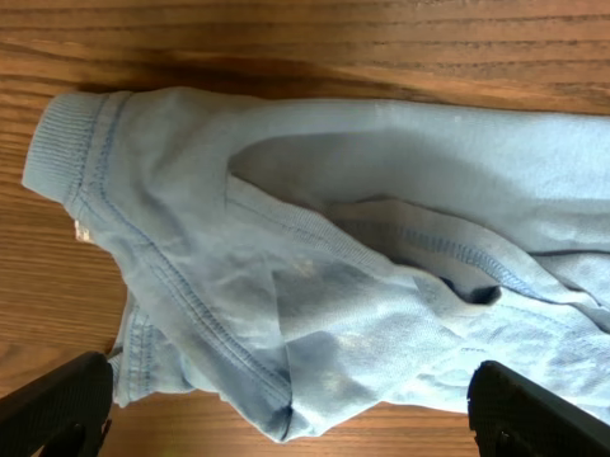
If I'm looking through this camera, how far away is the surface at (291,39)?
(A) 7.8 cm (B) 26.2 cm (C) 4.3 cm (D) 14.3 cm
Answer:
D
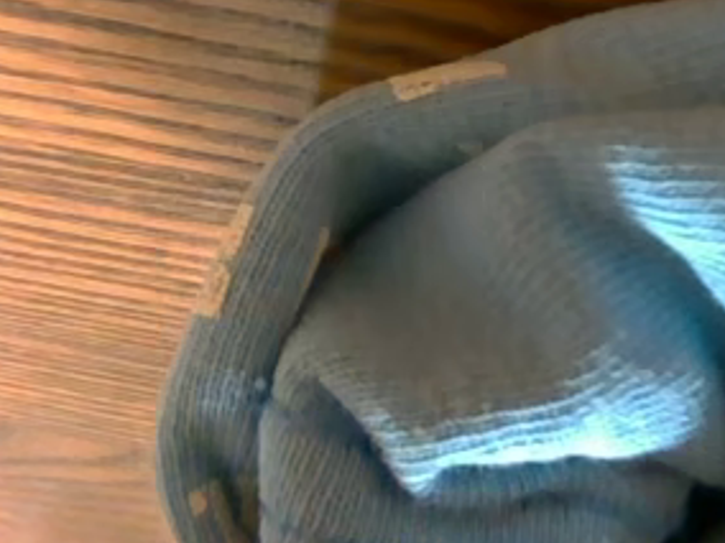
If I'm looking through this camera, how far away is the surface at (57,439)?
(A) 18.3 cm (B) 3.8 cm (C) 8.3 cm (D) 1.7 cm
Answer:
A
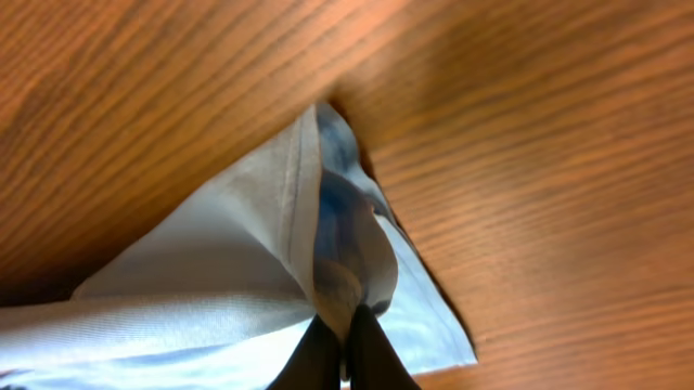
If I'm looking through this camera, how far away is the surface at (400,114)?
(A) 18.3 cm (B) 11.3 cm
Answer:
A
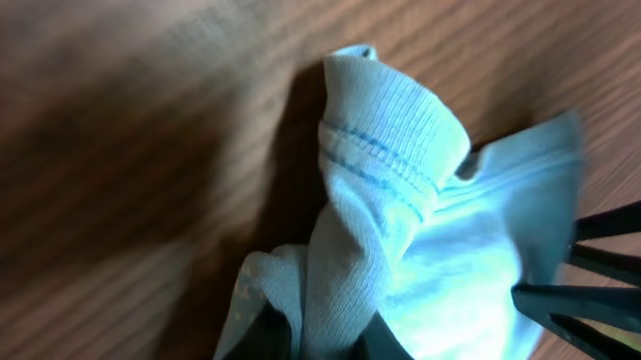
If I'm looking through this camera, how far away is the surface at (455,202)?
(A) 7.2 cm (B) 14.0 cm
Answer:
B
